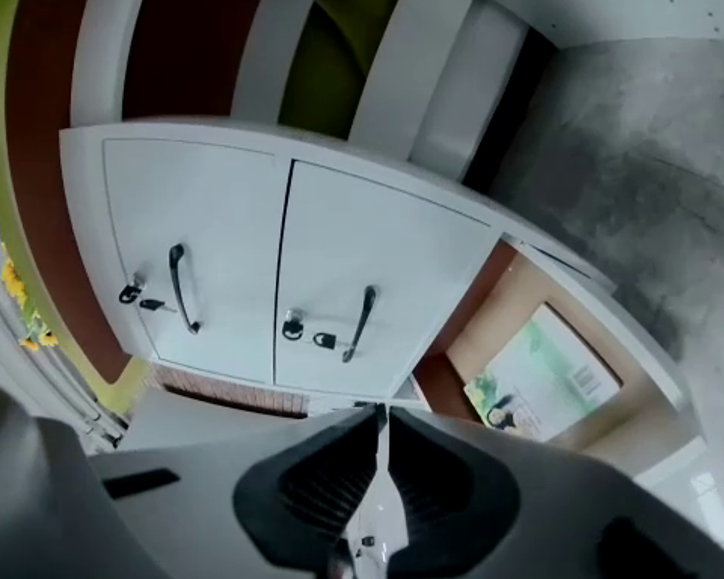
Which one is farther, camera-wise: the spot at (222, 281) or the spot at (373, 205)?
the spot at (222, 281)
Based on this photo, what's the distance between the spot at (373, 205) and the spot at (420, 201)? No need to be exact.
0.04 meters
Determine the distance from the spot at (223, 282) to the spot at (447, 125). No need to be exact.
0.63 meters
